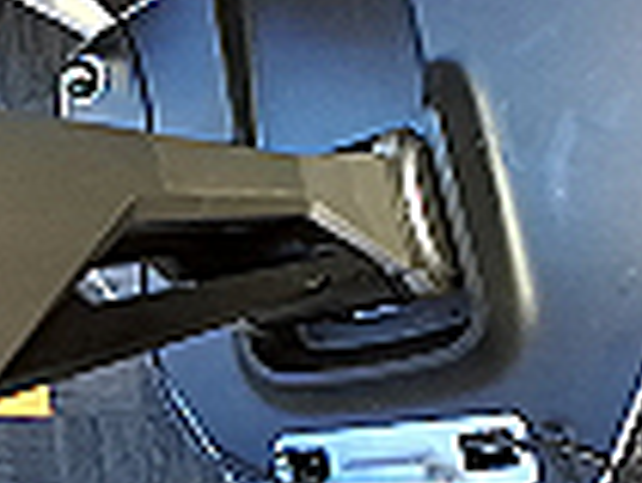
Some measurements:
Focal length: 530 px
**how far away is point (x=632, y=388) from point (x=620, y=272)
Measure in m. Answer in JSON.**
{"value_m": 0.081}

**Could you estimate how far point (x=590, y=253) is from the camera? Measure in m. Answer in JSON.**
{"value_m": 0.371}

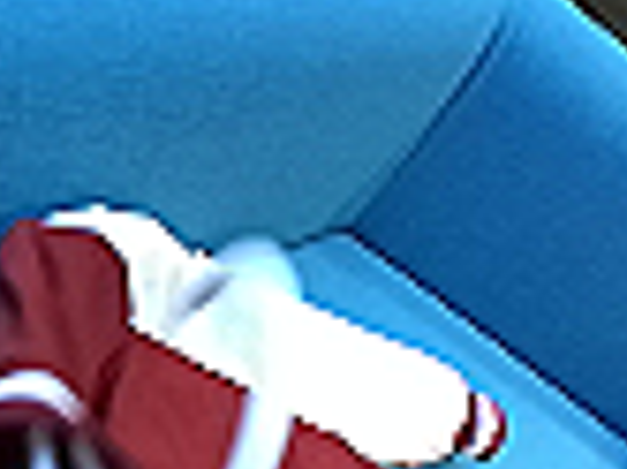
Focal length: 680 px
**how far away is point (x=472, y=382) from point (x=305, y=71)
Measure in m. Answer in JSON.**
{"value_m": 0.452}

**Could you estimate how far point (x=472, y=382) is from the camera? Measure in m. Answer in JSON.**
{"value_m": 0.822}

